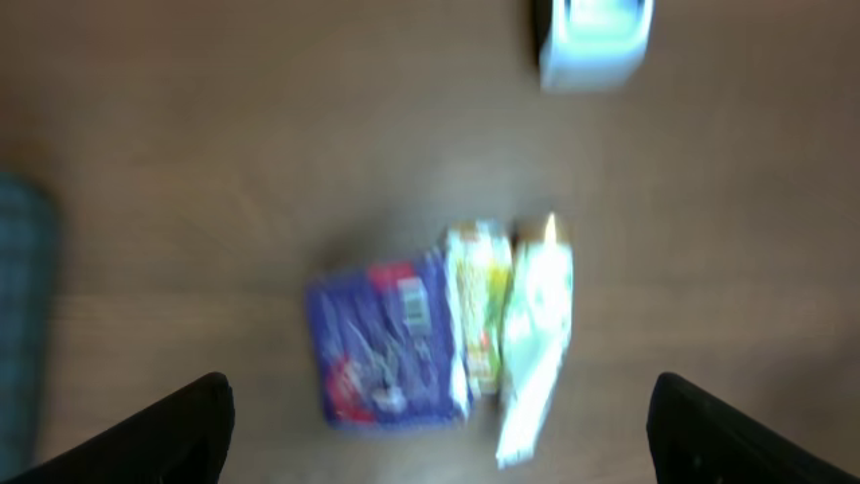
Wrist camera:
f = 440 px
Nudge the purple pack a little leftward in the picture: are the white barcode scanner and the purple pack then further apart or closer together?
further apart
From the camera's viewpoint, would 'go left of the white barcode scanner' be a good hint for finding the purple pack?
yes
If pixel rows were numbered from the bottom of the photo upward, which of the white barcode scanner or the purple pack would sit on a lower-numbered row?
the purple pack
